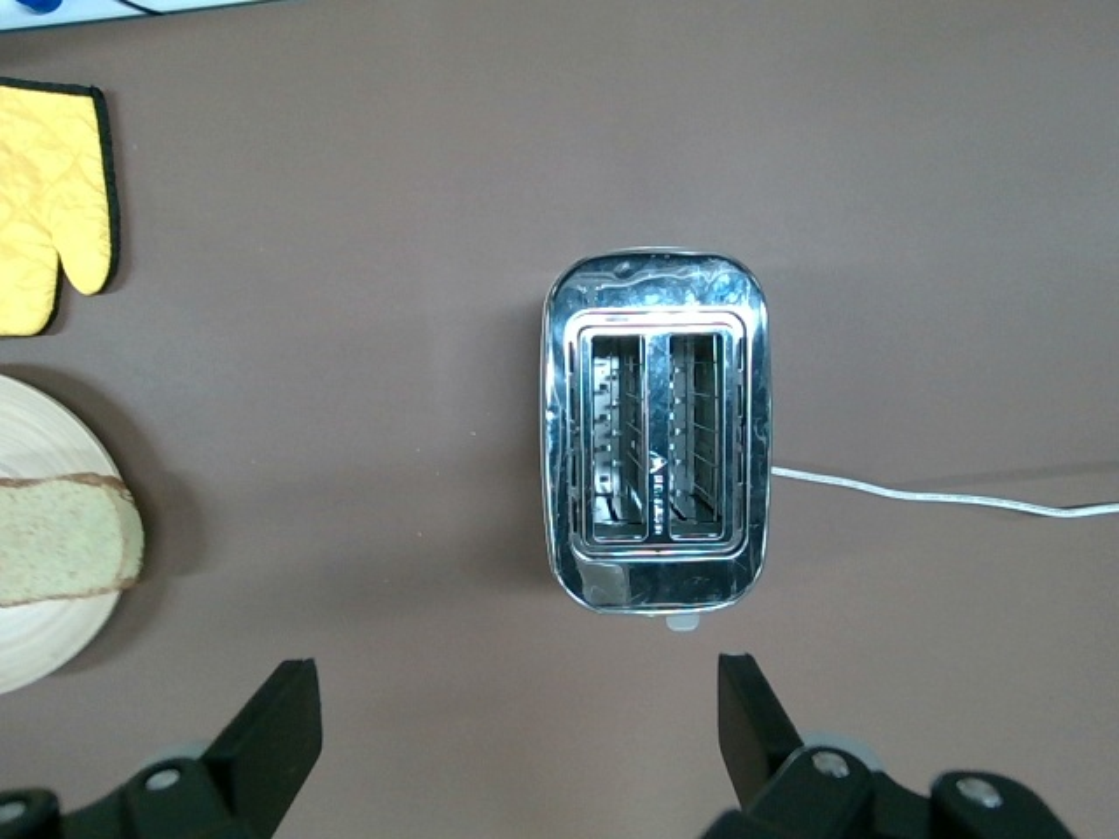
- Quick check: the toaster wider than 32 centimeters? Yes or no?
= No.
- distance from camera to the plate? [centimetres]
= 60.8
- What's the length of the vector from the toaster @ (654, 348) to the plate @ (44, 441)? [centimetres]
= 55.9
- What is the longest dimension of the toaster? [centimetres]
= 24.6
- the depth at the toaster? [centimetres]
= 44.6
